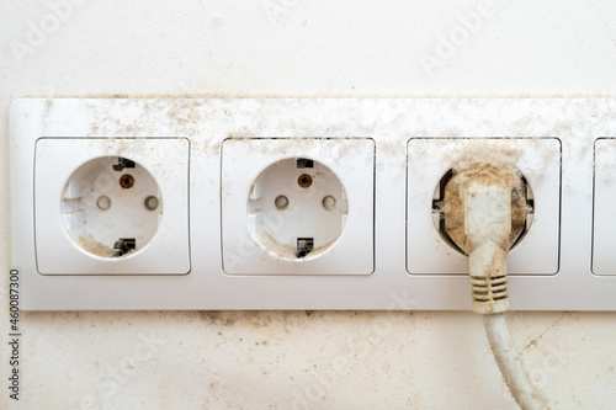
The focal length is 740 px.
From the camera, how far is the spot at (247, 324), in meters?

Somewhere near 0.287 meters.

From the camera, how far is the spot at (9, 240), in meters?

Somewhere near 0.283 meters.

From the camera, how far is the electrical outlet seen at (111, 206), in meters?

Somewhere near 0.288 meters.

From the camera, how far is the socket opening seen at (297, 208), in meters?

Somewhere near 0.287 meters.

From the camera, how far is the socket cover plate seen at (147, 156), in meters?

Somewhere near 0.273 meters.

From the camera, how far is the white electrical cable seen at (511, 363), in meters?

Somewhere near 0.264 meters.

